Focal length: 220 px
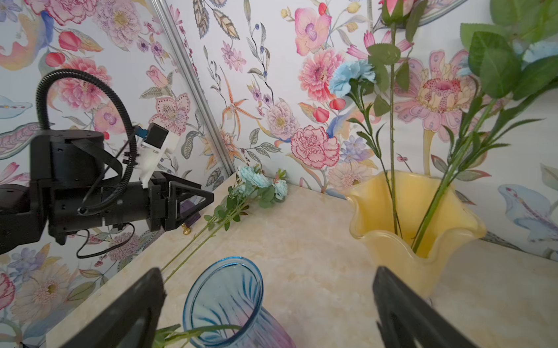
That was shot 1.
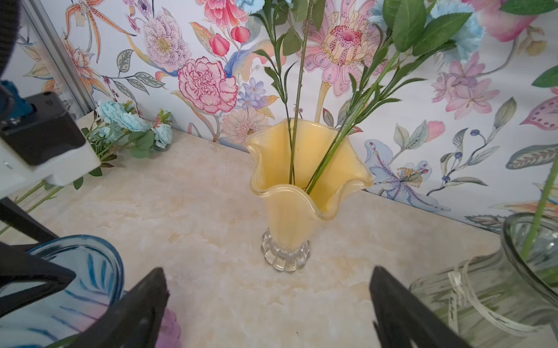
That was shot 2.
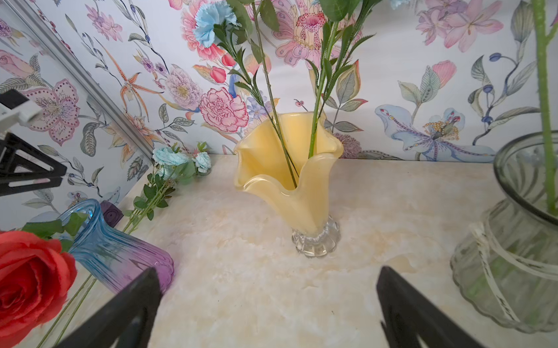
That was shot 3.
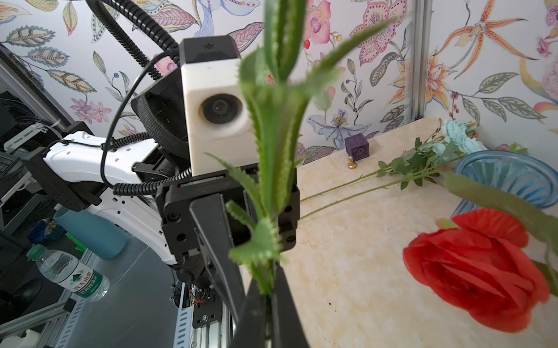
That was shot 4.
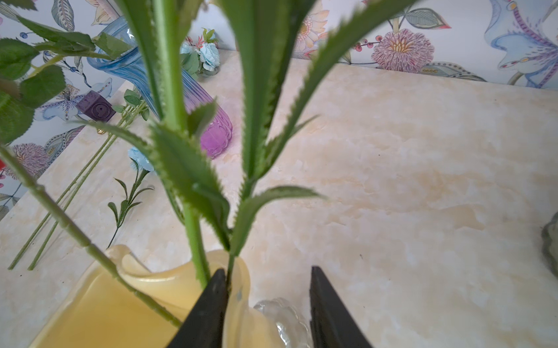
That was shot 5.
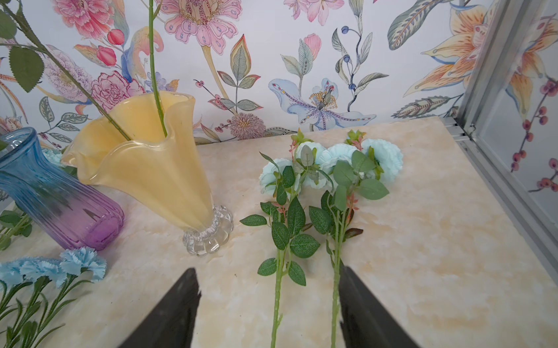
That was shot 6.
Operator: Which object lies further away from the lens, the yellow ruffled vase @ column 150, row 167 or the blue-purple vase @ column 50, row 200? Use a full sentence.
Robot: Seen from the camera, of the yellow ruffled vase @ column 150, row 167 and the blue-purple vase @ column 50, row 200 the further one is the blue-purple vase.
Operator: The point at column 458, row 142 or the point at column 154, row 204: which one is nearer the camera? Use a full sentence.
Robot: Measured from the camera, the closer of the point at column 458, row 142 and the point at column 154, row 204 is the point at column 154, row 204.
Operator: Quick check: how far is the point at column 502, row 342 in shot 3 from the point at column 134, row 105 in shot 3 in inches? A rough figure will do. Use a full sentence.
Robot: The direct distance between the point at column 502, row 342 in shot 3 and the point at column 134, row 105 in shot 3 works out to 36 inches.
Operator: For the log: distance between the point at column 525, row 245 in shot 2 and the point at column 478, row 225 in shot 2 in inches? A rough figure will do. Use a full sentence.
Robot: Measured point to point, the point at column 525, row 245 in shot 2 and the point at column 478, row 225 in shot 2 are 12 inches apart.
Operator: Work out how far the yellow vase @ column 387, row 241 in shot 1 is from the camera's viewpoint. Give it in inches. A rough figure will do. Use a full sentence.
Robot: The depth at the yellow vase @ column 387, row 241 in shot 1 is 11 inches.
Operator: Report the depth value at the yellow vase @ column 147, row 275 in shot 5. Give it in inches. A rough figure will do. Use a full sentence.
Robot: In camera coordinates, the yellow vase @ column 147, row 275 in shot 5 has a depth of 4 inches.
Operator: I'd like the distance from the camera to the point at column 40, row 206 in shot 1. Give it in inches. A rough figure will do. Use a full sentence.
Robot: The point at column 40, row 206 in shot 1 is at a depth of 10 inches.
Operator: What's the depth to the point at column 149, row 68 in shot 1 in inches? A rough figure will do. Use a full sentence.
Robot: The image puts the point at column 149, row 68 in shot 1 at a depth of 27 inches.
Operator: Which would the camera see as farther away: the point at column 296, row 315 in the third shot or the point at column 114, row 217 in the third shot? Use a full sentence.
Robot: Of the point at column 296, row 315 in the third shot and the point at column 114, row 217 in the third shot, the one sitting further away is the point at column 114, row 217 in the third shot.
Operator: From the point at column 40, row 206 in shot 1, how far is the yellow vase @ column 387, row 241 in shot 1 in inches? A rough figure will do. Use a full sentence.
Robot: The Euclidean distance from the point at column 40, row 206 in shot 1 to the yellow vase @ column 387, row 241 in shot 1 measures 16 inches.
